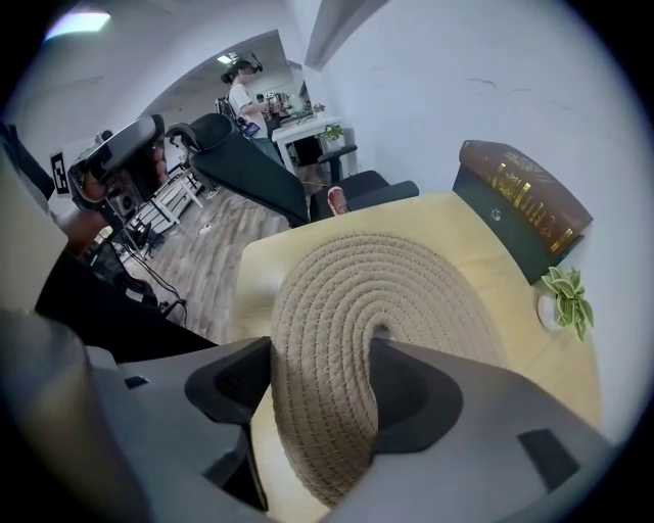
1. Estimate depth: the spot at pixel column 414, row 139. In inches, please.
roughly 18.8 inches
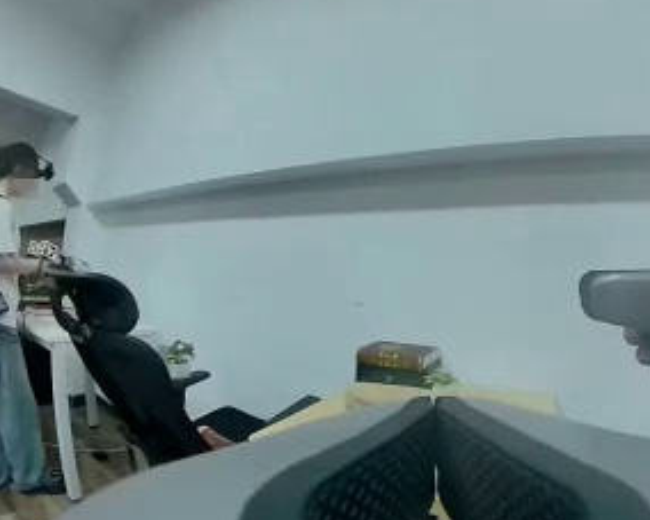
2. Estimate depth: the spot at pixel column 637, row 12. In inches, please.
roughly 24.1 inches
